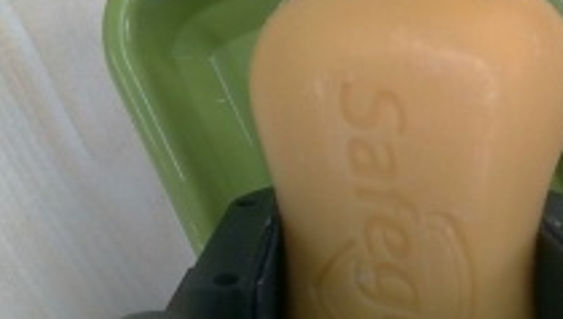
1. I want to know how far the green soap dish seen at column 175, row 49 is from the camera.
The green soap dish seen at column 175, row 49 sits about 14.2 centimetres away.
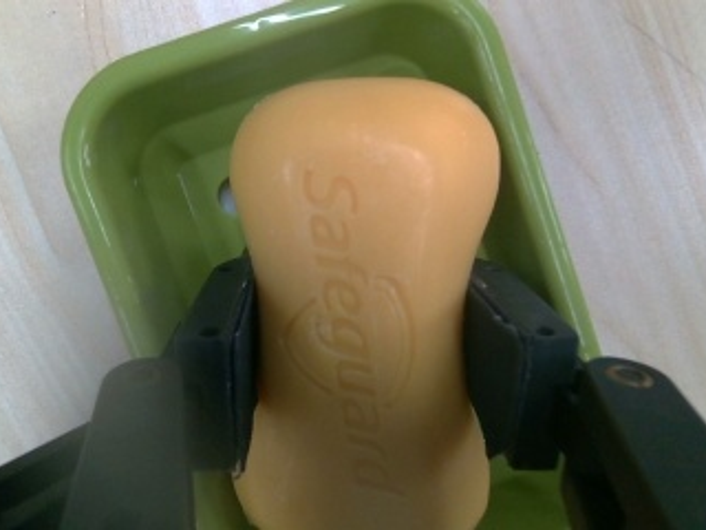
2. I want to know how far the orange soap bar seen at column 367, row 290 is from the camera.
The orange soap bar seen at column 367, row 290 sits about 7.1 centimetres away.
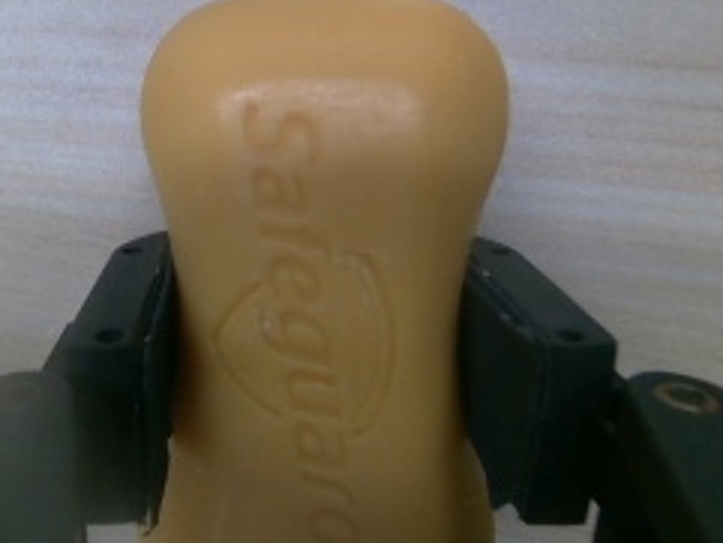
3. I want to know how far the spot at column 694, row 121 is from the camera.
The spot at column 694, row 121 sits about 11.4 centimetres away.
